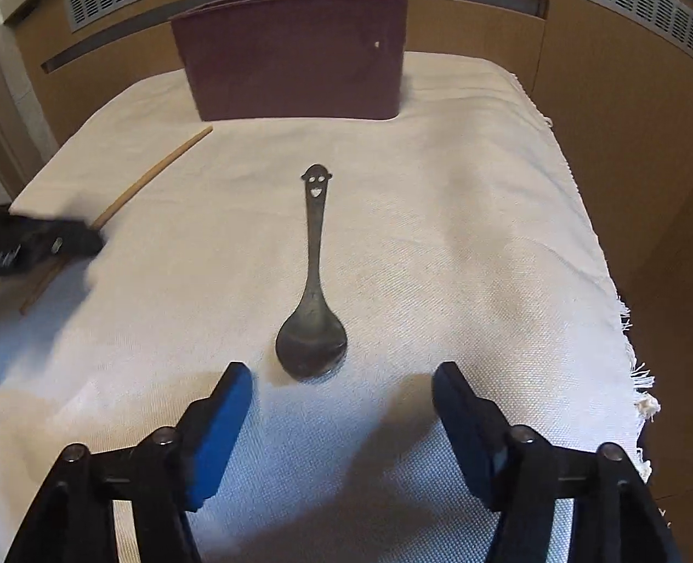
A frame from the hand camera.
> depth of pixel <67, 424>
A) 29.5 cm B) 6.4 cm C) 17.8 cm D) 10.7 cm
D
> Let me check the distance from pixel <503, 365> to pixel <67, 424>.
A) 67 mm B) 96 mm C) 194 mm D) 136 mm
C
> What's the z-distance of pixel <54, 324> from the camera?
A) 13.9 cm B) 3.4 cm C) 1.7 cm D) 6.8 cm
A
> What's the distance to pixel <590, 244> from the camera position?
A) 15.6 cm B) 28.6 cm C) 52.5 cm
A
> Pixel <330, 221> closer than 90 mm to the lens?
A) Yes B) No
B
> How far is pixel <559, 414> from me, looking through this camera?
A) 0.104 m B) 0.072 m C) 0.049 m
A
